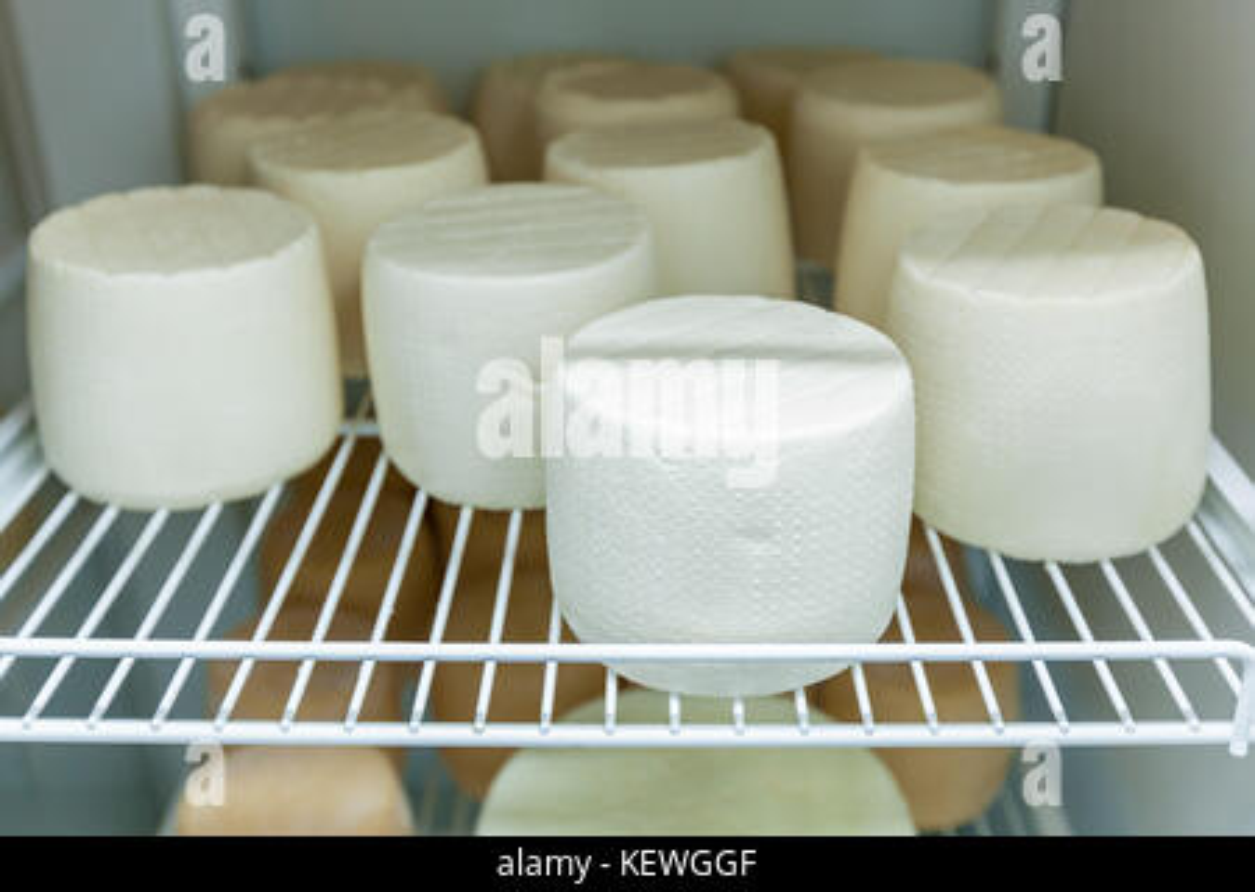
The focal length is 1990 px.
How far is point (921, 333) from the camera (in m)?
0.672
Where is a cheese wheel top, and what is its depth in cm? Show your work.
Location: (1050, 252)
Endpoints: (902, 252), (1200, 257)
Size in pixels = √((1200 − 902)² + (257 − 252)²) = 298 px
Actual size ≈ 10.2 cm
Distance = focal length × actual size / size in pixels = 1990 × 10.2 / 298 = 68.1 cm
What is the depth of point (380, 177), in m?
0.764
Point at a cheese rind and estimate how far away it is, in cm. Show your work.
Location: (737, 494)
Endpoints: (670, 689), (790, 302)
Size in pixels = √((790 − 670)² + (689 − 302)²) = 405 px
Actual size ≈ 12.5 cm
Distance = focal length × actual size / size in pixels = 1990 × 12.5 / 405 = 61.4 cm
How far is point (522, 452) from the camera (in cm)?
69.1
